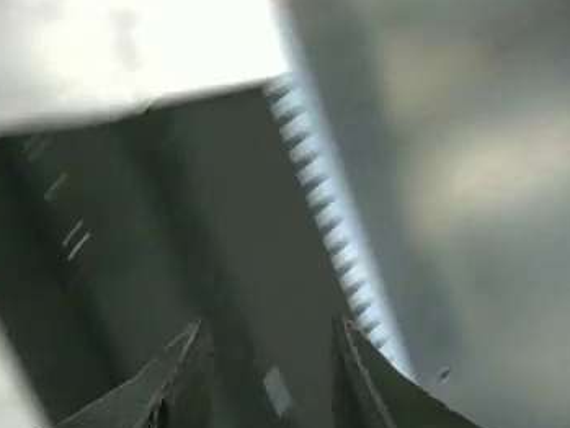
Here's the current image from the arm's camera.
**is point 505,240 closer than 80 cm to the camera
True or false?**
True

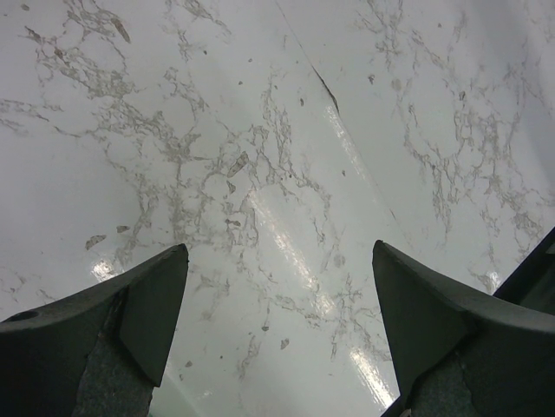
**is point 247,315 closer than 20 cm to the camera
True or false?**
False

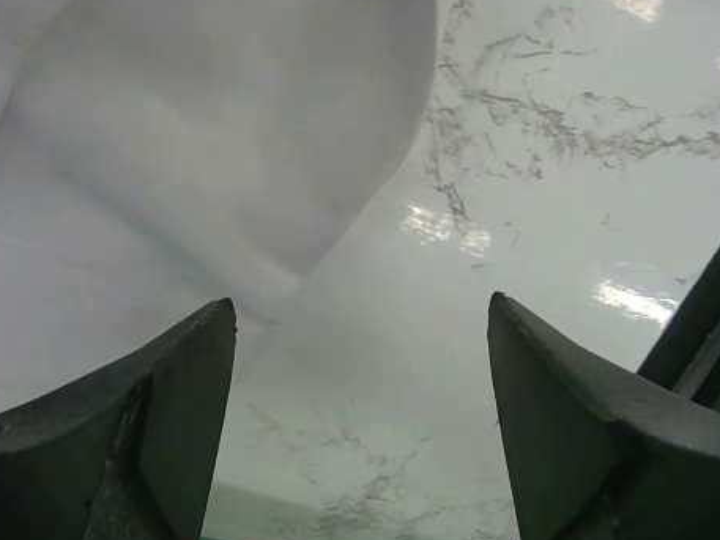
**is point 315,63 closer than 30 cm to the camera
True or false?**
True

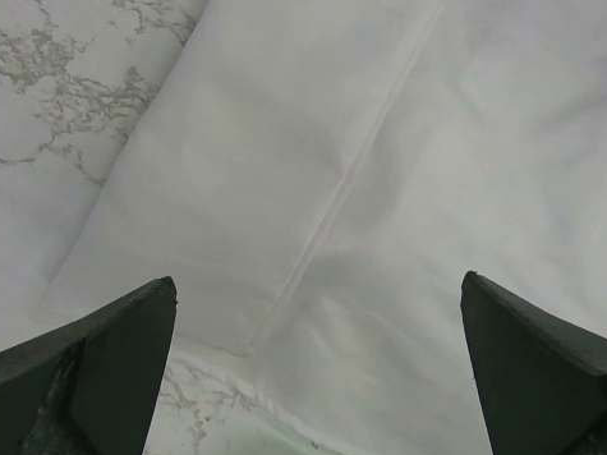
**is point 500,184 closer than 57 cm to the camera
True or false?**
True

